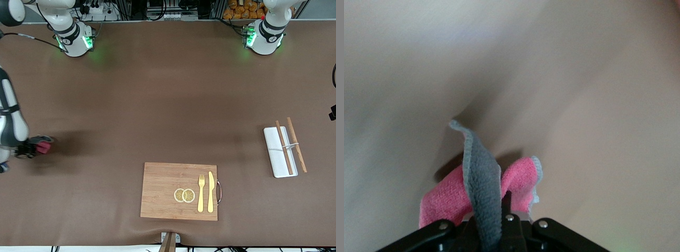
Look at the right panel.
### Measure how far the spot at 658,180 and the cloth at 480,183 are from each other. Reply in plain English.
The cloth at 480,183 lies at a distance from the spot at 658,180 of about 29.6 cm.

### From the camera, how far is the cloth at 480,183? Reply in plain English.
From the lens, the cloth at 480,183 is about 11.0 cm away.

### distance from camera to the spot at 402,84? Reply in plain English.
The distance between the camera and the spot at 402,84 comes out to 14.8 cm.

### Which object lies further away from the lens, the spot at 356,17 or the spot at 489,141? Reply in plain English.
Checking the spot at 356,17 against the spot at 489,141, the farther from the camera turns out to be the spot at 489,141.

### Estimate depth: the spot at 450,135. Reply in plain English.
The depth of the spot at 450,135 is 17.4 cm.

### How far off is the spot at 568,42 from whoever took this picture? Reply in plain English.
Seen from the camera, the spot at 568,42 lies at a depth of 18.0 cm.

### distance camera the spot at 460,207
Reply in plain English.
The spot at 460,207 has a depth from the camera of 14.7 cm.

